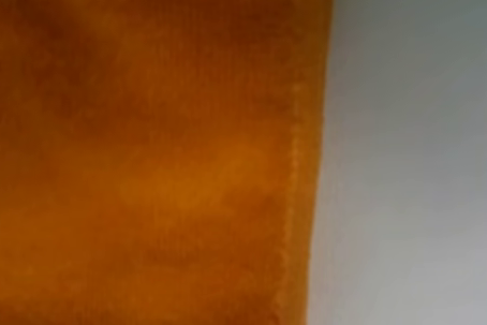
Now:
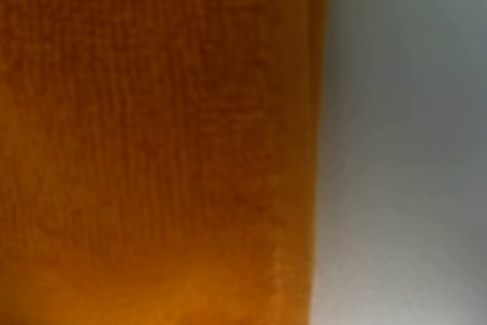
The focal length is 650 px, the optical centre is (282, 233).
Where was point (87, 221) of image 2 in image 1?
[164, 105]
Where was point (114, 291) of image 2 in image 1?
[179, 159]
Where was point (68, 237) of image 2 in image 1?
[150, 117]
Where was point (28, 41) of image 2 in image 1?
out of view
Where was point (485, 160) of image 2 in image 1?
[443, 67]
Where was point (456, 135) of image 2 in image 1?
[424, 49]
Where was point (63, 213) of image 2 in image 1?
[148, 99]
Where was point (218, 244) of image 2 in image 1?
[255, 126]
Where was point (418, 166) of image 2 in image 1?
[397, 71]
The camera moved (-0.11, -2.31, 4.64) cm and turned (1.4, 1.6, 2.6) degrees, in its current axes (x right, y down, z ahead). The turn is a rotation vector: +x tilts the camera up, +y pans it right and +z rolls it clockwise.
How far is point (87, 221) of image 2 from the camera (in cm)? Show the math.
Match in image 1: (164, 105)
Lens distortion: small
With the camera's turn undone = (164, 105) rotated by (-1.4, -1.6, -2.6) degrees = (140, 127)
Parallax in y = 127 - 221 = -94 px
Pixels from centre = 127 - 233 = -106 px
Depth = (focal length * move down - pixels from centre * move ahead) / parallax = (650 * (-2.31) - (-106) * 4.64) / (-94) = (-1501.5 - (-491.84)) / (-94) = -1009.66 / (-94) = 10.7 cm
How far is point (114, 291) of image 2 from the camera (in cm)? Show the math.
Match in image 1: (179, 159)
Lens distortion: small
With the camera's turn undone = (179, 159) rotated by (-1.4, -1.6, -2.6) degrees = (158, 180)
Parallax in y = 180 - 291 = -111 px
Pixels from centre = 180 - 233 = -53 px
Depth = (focal length * move down - pixels from centre * move ahead) / parallax = (650 * (-2.31) - (-53) * 4.64) / (-111) = (-1501.5 - (-245.92)) / (-111) = -1255.58 / (-111) = 11.3 cm
